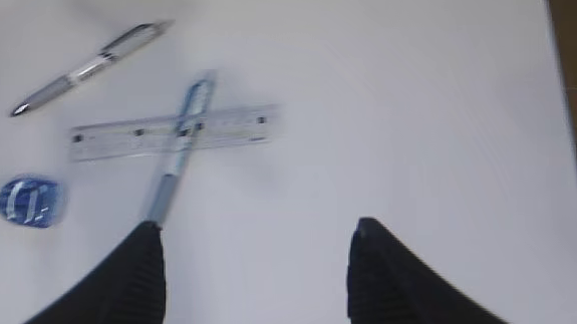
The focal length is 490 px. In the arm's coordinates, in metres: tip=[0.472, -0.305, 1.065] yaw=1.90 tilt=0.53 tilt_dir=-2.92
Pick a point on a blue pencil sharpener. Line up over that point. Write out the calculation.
Blue pencil sharpener: pixel (29, 200)
Spot straight below the gripper: (224, 198)
Gap right in the image ≈ -0.146 m
Gap up in the image ≈ 0.000 m
Image right, in the arm's axes = (cos(yaw), sin(yaw)) = (cos(1.90), sin(1.90)) = (-0.323, 0.946)
Image up, in the arm's axes = (-sin(yaw), cos(yaw)) = (-0.946, -0.323)
Move = gap right × image right + gap up × image up = -0.146 × (-0.323, 0.946) + 0.000 × (-0.946, -0.323) = (0.047, -0.138) m
New position = tip + move = (0.472, -0.305) + (0.047, -0.138) = (0.519, -0.443) m
Length of the move = √(0.047² + (-0.138)²) = 0.146 m
Lined up before moving (within 0.02 m)? 0.146 ≥ 0.02, so no
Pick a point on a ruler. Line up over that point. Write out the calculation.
Ruler: pixel (239, 126)
Spot straight below the gripper: (224, 198)
Gap right in the image ≈ 0.012 m
Gap up in the image ≈ 0.058 m
Image right, in the arm's axes = (cos(yaw), sin(yaw)) = (cos(1.90), sin(1.90)) = (-0.323, 0.946)
Image up, in the arm's axes = (-sin(yaw), cos(yaw)) = (-0.946, -0.323)
Move = gap right × image right + gap up × image up = 0.012 × (-0.323, 0.946) + 0.058 × (-0.946, -0.323) = (-0.059, -0.007) m
New position = tip + move = (0.472, -0.305) + (-0.059, -0.007) = (0.413, -0.312) m
Length of the move = √((-0.059)² + (-0.007)²) = 0.059 m
Lined up before moving (within 0.02 m)? 0.059 ≥ 0.02, so no
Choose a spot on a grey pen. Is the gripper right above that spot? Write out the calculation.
Grey pen: pixel (142, 33)
Spot straight below the gripper: (224, 198)
Gap right in the image ≈ -0.068 m
Gap up in the image ≈ 0.136 m
Image right, in the arm's axes = (cos(yaw), sin(yaw)) = (cos(1.90), sin(1.90)) = (-0.323, 0.946)
Image up, in the arm's axes = (-sin(yaw), cos(yaw)) = (-0.946, -0.323)
Move = gap right × image right + gap up × image up = -0.068 × (-0.323, 0.946) + 0.136 × (-0.946, -0.323) = (-0.107, -0.108) m
New position = tip + move = (0.472, -0.305) + (-0.107, -0.108) = (0.365, -0.413) m
Length of the move = √((-0.107)² + (-0.108)²) = 0.152 m
Lined up (within 0.02 m)? 0.152 ≥ 0.02, so no
